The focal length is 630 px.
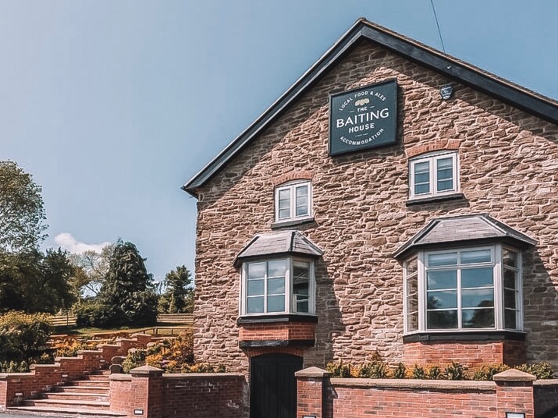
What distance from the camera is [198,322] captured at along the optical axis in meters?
19.9

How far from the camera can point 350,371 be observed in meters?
15.7

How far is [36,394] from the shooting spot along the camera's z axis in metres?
19.2

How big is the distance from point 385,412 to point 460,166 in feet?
22.5

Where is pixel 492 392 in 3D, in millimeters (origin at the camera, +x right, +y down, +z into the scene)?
(4018, 3468, 11943)

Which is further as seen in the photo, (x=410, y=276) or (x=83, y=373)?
(x=83, y=373)

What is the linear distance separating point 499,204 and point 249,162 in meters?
7.88

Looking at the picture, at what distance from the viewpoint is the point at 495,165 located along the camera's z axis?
16095 millimetres

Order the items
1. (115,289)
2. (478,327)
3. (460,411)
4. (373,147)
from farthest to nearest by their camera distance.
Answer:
(115,289) → (373,147) → (478,327) → (460,411)

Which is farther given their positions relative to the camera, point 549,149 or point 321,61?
point 321,61

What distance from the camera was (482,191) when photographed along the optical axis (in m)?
16.1

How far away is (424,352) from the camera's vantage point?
15.5m

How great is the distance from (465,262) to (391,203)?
9.61ft

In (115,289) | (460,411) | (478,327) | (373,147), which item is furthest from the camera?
(115,289)

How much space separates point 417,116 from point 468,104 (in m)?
1.37

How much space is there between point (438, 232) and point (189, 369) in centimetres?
826

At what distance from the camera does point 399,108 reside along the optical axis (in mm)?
17733

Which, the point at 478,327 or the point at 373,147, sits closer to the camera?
the point at 478,327

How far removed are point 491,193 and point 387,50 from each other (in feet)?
17.3

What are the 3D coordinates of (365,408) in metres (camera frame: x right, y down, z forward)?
(1.82, 4.20, 13.26)

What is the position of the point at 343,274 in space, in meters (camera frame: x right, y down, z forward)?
(1.83, 1.84, 17.77)

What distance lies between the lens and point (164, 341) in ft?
72.1

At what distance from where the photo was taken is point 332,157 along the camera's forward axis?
61.1ft
